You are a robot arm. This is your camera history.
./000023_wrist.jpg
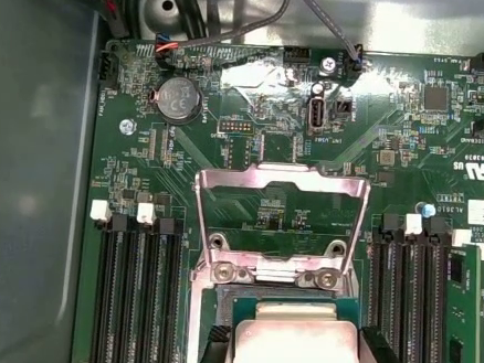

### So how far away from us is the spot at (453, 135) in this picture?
20.1 centimeters

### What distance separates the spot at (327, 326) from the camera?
14.9 centimeters

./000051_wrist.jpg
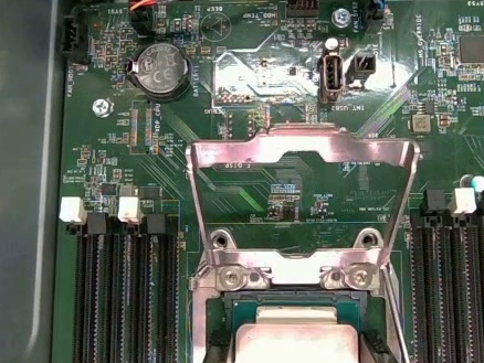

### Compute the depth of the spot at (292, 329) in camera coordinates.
15.0 centimeters

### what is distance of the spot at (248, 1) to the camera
17.4 centimeters

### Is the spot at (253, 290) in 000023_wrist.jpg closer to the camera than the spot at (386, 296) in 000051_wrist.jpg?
no

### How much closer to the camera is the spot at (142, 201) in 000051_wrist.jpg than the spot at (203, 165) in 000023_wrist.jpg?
3.8 centimeters

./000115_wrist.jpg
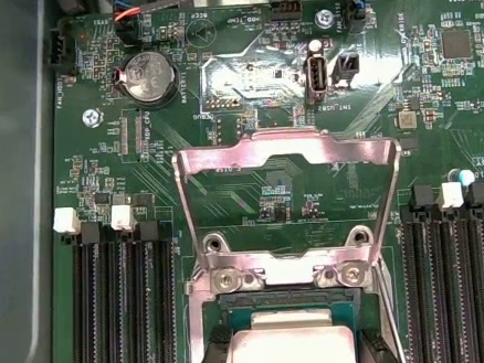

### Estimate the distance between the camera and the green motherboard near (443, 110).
16.6 centimeters

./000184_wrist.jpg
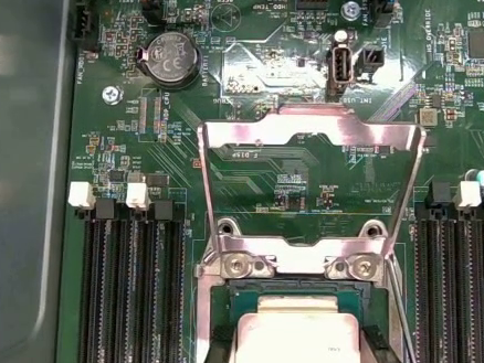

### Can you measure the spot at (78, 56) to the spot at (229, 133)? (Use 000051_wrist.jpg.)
6.7 centimeters

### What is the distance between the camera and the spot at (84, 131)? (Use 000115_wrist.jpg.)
17.6 centimeters

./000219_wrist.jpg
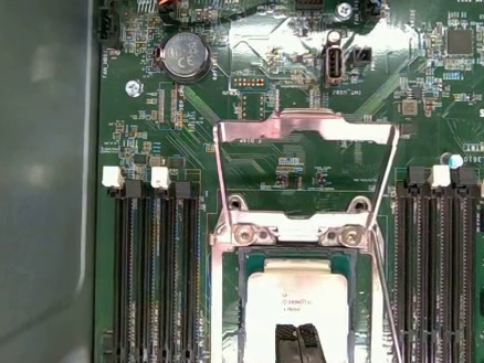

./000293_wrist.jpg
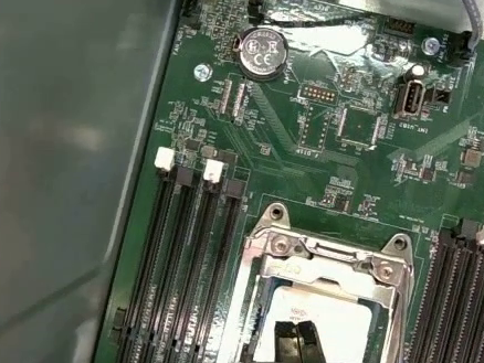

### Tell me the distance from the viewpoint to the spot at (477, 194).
18.6 centimeters

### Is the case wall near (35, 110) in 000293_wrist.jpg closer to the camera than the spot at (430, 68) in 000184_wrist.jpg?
yes

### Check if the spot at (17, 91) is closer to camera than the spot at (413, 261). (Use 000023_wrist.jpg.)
yes

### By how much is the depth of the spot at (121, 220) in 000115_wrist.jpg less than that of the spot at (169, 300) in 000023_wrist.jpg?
4.9 centimeters

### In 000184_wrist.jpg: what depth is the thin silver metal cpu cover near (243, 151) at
17.0 centimeters

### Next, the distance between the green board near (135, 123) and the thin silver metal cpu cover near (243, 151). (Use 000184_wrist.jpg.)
4.4 centimeters

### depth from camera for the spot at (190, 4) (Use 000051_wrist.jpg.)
17.5 centimeters

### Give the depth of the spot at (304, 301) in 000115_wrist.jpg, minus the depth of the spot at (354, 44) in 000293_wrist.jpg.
-2.9 centimeters

